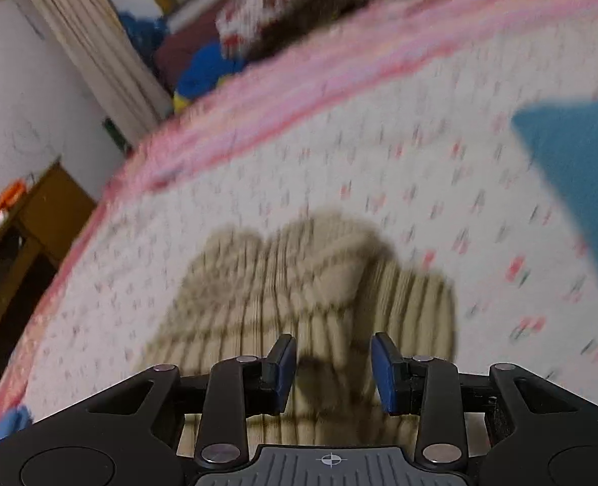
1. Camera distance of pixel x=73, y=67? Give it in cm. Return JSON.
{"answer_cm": 201.9}
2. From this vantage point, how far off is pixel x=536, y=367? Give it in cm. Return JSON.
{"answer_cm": 15.1}
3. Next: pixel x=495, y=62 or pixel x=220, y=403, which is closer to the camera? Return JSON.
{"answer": "pixel x=220, y=403"}
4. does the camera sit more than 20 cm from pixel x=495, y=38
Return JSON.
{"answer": true}
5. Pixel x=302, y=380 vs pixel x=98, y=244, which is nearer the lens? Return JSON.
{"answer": "pixel x=302, y=380"}
